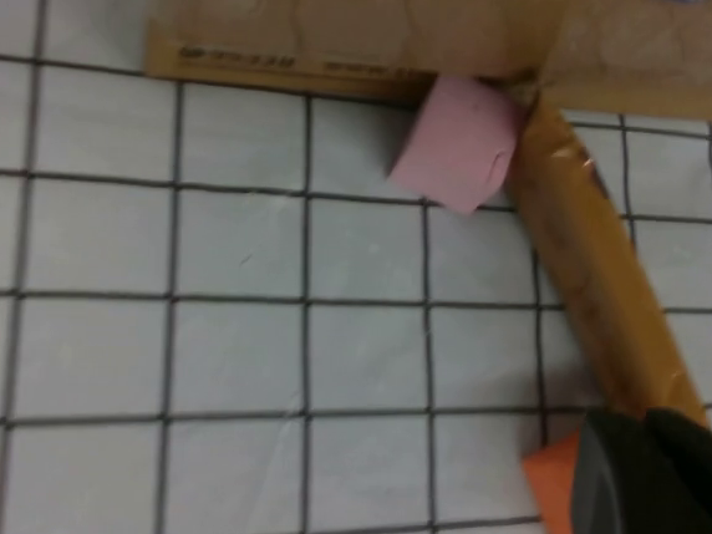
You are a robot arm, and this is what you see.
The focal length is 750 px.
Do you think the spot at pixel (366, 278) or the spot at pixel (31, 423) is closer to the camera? the spot at pixel (31, 423)
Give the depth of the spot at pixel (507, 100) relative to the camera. 285 millimeters
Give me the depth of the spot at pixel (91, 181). 264 millimeters
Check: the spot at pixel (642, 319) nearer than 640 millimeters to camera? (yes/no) yes
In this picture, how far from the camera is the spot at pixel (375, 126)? 305 millimeters
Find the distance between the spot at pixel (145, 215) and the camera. 267 millimeters
